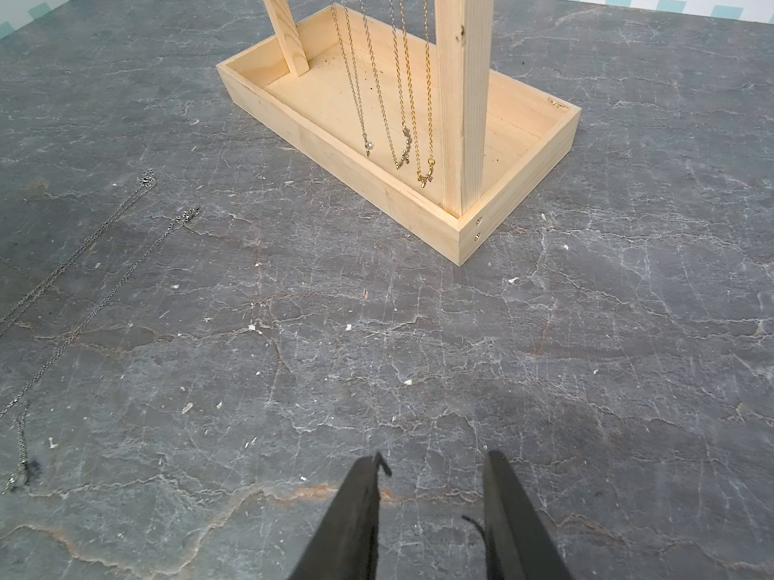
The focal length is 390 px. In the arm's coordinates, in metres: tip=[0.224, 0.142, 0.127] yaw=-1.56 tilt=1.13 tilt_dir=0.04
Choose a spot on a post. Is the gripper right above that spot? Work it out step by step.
Post: at (459, 38)
Spot straight below the gripper: (446, 541)
Offset right in the image ~ 0.013 m
Offset up in the image ~ 0.165 m
Image right, in the arm's axes = (cos(yaw), sin(yaw)) = (cos(-1.56), sin(-1.56)) = (0.011, -1.000)
Image up, in the arm's axes = (-sin(yaw), cos(yaw)) = (1.000, 0.011)
Move = offset right * image right + offset up * image up = 0.013 * (0.011, -1.000) + 0.165 * (1.000, 0.011) = (0.165, -0.011) m
Goal = tip + move = (0.224, 0.142) + (0.165, -0.011) = (0.389, 0.131) m
Length of the move = sqrt(0.165**2 + (-0.011)**2) = 0.165 m
Lined up (within 0.02 m)? 0.165 >= 0.02, so no
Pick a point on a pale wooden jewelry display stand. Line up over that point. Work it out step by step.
Pale wooden jewelry display stand: at (506, 127)
Spot straight below the gripper: (446, 541)
Offset right in the image ~ 0.061 m
Offset up in the image ~ 0.295 m
Image right, in the arm's axes = (cos(yaw), sin(yaw)) = (cos(-1.56), sin(-1.56)) = (0.011, -1.000)
Image up, in the arm's axes = (-sin(yaw), cos(yaw)) = (1.000, 0.011)
Move = offset right * image right + offset up * image up = 0.061 * (0.011, -1.000) + 0.295 * (1.000, 0.011) = (0.296, -0.058) m
Goal = tip + move = (0.224, 0.142) + (0.296, -0.058) = (0.520, 0.084) m
Length of the move = sqrt(0.296**2 + (-0.058)**2) = 0.302 m
Lined up before moving (within 0.02 m)? 0.302 >= 0.02, so no
